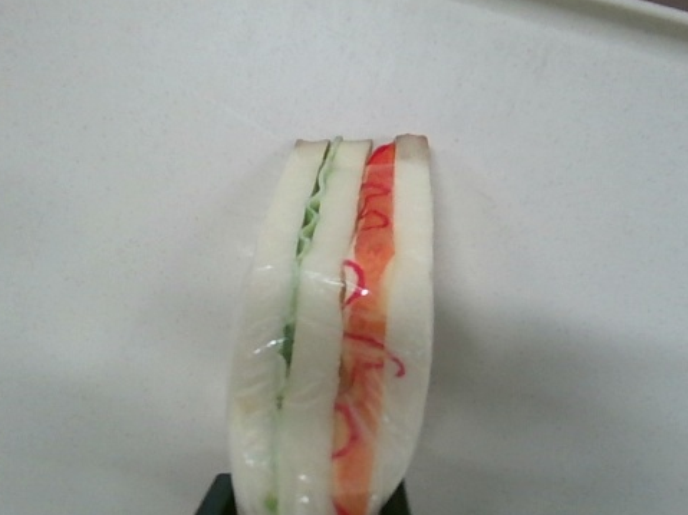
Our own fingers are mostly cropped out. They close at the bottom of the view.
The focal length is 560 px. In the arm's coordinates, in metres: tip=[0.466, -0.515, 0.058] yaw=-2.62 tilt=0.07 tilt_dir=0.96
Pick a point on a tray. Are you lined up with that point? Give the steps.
Tray: pixel (95, 129)
Going straight down, the gripper lands at: (311, 502)
Gap right in the picture ≈ -0.082 m
Gap up in the picture ≈ 0.114 m
Picture right, in the arm's axes = (cos(yaw), sin(yaw)) = (cos(-2.62), sin(-2.62)) = (-0.867, -0.498)
Picture up, in the arm's axes = (-sin(yaw), cos(yaw)) = (0.498, -0.867)
Move = gap right · picture right + gap up · picture up = -0.082 · (-0.867, -0.498) + 0.114 · (0.498, -0.867) = (0.128, -0.058) m
New position = tip + move = (0.466, -0.515) + (0.128, -0.058) = (0.594, -0.573) m
Distance to move = √(0.128² + (-0.058)²) = 0.141 m
Lined up (within 0.02 m)? 0.141 ≥ 0.02, so no
